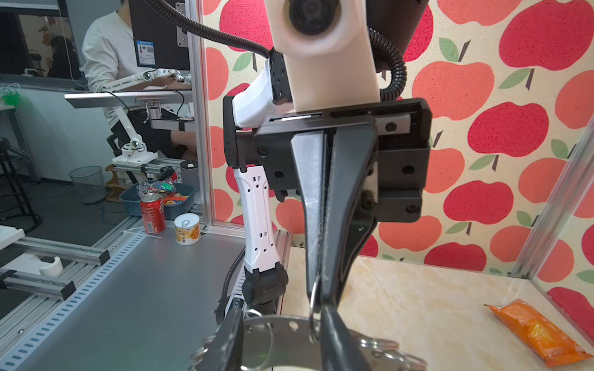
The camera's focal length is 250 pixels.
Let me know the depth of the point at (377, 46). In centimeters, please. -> 17.2cm or so.
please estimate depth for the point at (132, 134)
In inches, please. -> It's 45.7in away.
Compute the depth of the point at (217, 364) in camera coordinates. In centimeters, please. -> It's roughly 6.6cm from the lens.
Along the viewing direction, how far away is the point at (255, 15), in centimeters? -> Close to 62.5cm.
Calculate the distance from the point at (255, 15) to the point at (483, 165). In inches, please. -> Looks like 28.6in.
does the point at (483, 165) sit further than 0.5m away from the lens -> Yes
